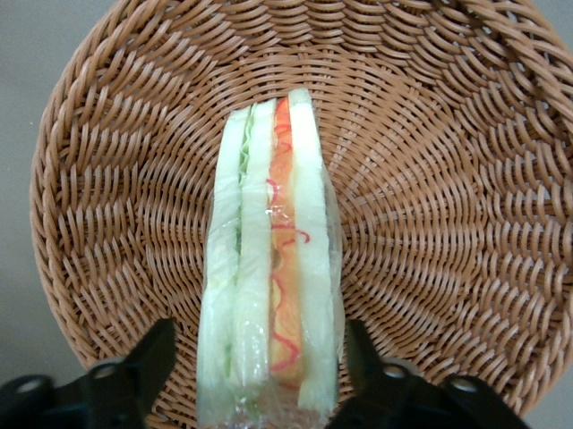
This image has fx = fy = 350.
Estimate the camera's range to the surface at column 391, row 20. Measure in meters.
0.167 meters from the camera.
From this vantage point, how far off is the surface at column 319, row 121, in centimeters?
The depth is 20.4 centimeters.
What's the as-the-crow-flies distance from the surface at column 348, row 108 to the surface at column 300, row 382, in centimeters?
approx 14.9 centimeters
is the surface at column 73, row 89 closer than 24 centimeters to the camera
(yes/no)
Yes
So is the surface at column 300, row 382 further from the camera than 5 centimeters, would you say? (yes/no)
Yes
